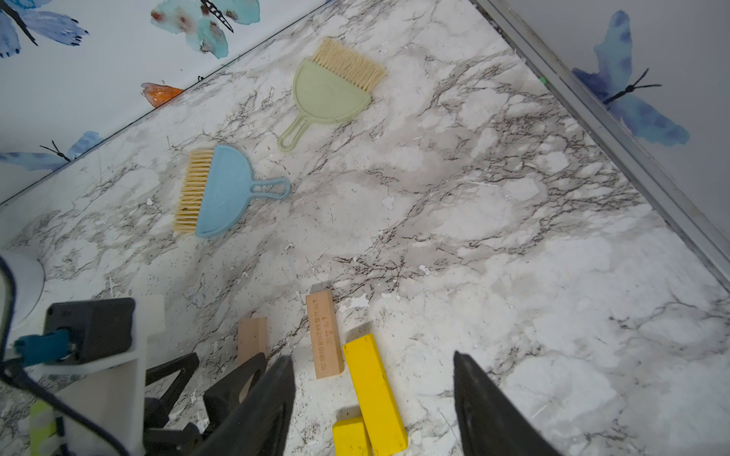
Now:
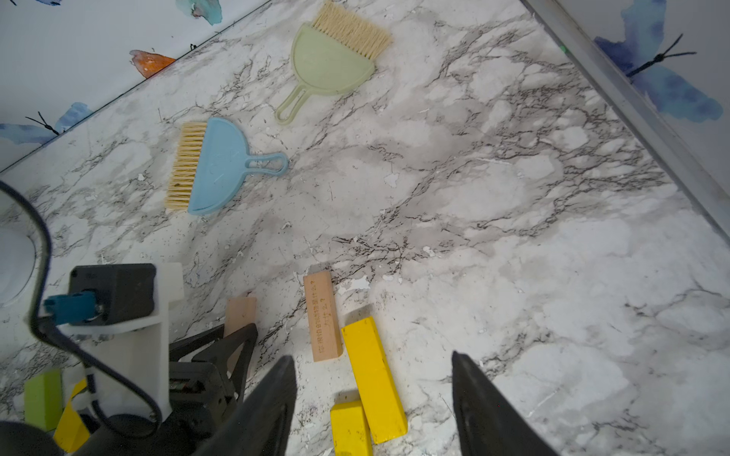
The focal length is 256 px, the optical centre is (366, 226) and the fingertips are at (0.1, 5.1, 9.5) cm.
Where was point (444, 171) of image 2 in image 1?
[437, 194]
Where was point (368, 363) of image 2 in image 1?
[369, 379]
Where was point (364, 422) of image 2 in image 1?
[365, 437]
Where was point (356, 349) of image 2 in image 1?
[357, 365]
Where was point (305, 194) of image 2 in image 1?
[307, 216]
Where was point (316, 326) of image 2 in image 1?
[318, 344]
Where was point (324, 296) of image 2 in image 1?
[325, 314]
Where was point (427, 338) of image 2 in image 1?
[425, 354]
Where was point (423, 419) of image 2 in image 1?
[423, 434]
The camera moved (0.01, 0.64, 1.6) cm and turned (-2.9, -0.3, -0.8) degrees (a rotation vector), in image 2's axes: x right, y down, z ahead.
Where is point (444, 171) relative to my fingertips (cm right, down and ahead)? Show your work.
Same point in image 1: (437, 194)
Lens distortion: small, but non-square pixels can throw off triangulation
Depth ≈ 26.5 cm
Right of the camera ≈ 8.1 cm
Down from the camera ≈ -5.3 cm
Offset = (right, down, depth) − fingertips = (8.1, -5.3, 26.5) − (0.1, 5.1, 9.5) = (8.0, -10.4, 17.0) cm
Between the fingers? no
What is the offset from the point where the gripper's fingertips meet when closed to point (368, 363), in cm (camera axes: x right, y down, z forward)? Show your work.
Same point in image 1: (369, 379)
Lens distortion: small
Without the rotation = (369, 379) rotated by (2.9, 0.3, 0.8) degrees = (368, 362)
Parallax in y = 362 − 363 = -1 px, too small to triangulate
Depth ≈ 22.7 cm
Right of the camera ≈ 0.2 cm
Down from the camera ≈ 11.4 cm
Offset = (right, down, depth) − fingertips = (0.2, 11.4, 22.7) − (0.1, 5.1, 9.5) = (0.1, 6.3, 13.2) cm
Between the fingers? no
